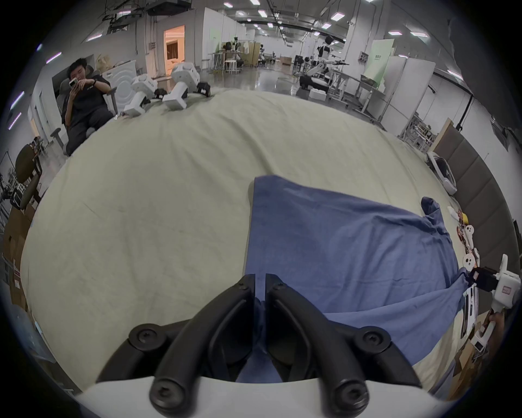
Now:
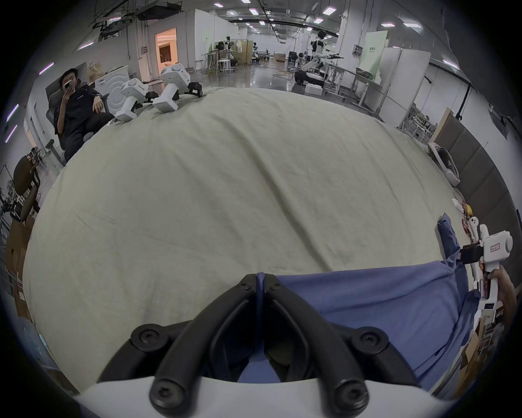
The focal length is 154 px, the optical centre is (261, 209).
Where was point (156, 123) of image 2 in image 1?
[166, 120]
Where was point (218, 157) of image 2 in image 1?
[227, 156]
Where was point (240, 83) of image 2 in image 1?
[245, 85]
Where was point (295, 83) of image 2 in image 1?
[299, 87]
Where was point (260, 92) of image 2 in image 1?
[266, 96]
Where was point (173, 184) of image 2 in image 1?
[184, 178]
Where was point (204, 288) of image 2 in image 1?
[212, 273]
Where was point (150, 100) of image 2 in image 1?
[159, 97]
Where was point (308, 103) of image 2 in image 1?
[312, 108]
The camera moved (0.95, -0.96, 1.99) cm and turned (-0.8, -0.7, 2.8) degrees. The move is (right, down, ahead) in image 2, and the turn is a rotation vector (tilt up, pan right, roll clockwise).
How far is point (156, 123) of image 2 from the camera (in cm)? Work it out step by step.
In image 1: (166, 120)
Lens distortion: too large to triangulate
Depth ≈ 35.0 cm
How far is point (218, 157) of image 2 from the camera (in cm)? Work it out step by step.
In image 1: (227, 156)
Lens distortion: small
Without the rotation = (227, 156) rotated by (0.8, 0.7, -2.8) degrees = (226, 155)
Disparity in x = 226 - 218 = 8 px, too small to triangulate
Depth ≈ 25.5 cm
